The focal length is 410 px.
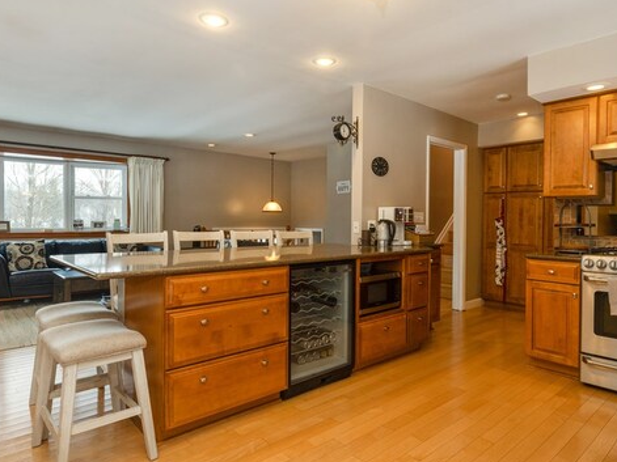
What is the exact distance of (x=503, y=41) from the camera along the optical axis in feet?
9.25

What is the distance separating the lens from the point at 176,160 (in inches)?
290

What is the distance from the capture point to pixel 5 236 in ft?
19.3

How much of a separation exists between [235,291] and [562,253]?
2583 millimetres

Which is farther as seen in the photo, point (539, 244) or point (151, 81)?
point (539, 244)

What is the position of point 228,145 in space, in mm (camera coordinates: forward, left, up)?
(7341, 1420, 1524)

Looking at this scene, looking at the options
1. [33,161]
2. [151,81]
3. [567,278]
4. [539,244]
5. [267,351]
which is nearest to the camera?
[267,351]

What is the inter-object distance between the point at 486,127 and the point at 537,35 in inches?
99.5

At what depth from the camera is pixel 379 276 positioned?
313cm

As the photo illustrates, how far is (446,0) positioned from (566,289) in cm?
216

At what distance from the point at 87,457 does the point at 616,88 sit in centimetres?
401

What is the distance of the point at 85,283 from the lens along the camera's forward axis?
502 cm

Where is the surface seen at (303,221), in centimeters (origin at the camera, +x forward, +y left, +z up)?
(874, 10, 20)

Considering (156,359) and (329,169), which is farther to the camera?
(329,169)

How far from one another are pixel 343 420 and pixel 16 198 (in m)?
5.94

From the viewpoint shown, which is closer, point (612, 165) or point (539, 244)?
point (612, 165)

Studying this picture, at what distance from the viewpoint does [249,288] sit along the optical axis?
2.33 m

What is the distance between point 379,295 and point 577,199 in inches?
77.8

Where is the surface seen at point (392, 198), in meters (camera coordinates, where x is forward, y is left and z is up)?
(4.10, -0.85, 0.33)

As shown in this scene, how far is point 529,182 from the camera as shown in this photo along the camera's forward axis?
4901mm

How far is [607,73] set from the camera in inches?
108

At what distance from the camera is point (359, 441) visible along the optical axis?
212 cm

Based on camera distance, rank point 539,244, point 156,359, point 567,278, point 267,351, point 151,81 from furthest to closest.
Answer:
point 539,244 > point 151,81 > point 567,278 > point 267,351 > point 156,359
